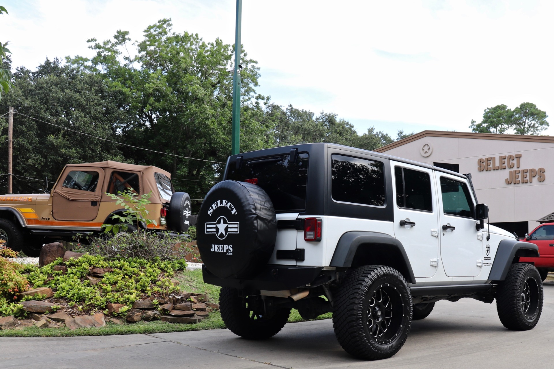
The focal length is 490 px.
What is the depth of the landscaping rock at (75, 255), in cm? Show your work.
Endpoints: (63, 258), (84, 253)
Actual span ≈ 36.9 cm
Span in the image = √((84 - 63)² + (258 - 253)²) = 22 px
Depth = focal length × actual span / span in the image = 490 × 36.9 / 22 = 821.9 cm
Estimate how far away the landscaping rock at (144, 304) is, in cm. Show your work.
Endpoints: (132, 305), (154, 304)
Actual span ≈ 31.9 cm
Span in the image = √((154 - 132)² + (305 - 304)²) = 22 px
Depth = focal length × actual span / span in the image = 490 × 31.9 / 22 = 710.5 cm
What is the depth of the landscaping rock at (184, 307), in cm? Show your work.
Endpoints: (174, 308), (191, 306)
Actual span ≈ 25.8 cm
Span in the image = √((191 - 174)² + (308 - 306)²) = 17 px
Depth = focal length × actual span / span in the image = 490 × 25.8 / 17 = 743.6 cm
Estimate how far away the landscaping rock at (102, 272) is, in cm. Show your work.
Endpoints: (89, 269), (113, 271)
Actual span ≈ 37.9 cm
Span in the image = √((113 - 89)² + (271 - 269)²) = 24 px
Depth = focal length × actual span / span in the image = 490 × 37.9 / 24 = 773.8 cm
